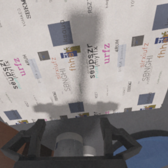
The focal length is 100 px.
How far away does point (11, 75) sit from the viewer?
145 mm

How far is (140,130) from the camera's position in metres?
0.232

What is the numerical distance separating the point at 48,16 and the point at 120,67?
0.362 ft

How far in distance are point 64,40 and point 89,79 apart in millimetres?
64

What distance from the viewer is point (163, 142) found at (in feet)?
0.817

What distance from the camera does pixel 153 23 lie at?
125mm

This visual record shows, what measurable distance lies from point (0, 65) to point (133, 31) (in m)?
0.179

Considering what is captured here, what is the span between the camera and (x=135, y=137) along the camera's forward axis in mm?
245

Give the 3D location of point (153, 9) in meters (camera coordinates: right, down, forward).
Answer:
(0.075, -0.081, 0.118)

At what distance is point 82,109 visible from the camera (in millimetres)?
189

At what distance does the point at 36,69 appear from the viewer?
0.470 feet

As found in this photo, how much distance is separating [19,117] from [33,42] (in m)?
0.144

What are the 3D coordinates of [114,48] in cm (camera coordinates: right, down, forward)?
(3.8, -4.6, 13.7)

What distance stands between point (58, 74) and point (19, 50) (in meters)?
0.059

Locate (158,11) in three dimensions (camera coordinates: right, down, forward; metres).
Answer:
(0.081, -0.080, 0.119)

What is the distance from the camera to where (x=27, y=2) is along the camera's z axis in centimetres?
10.4

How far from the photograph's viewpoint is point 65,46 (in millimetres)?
130
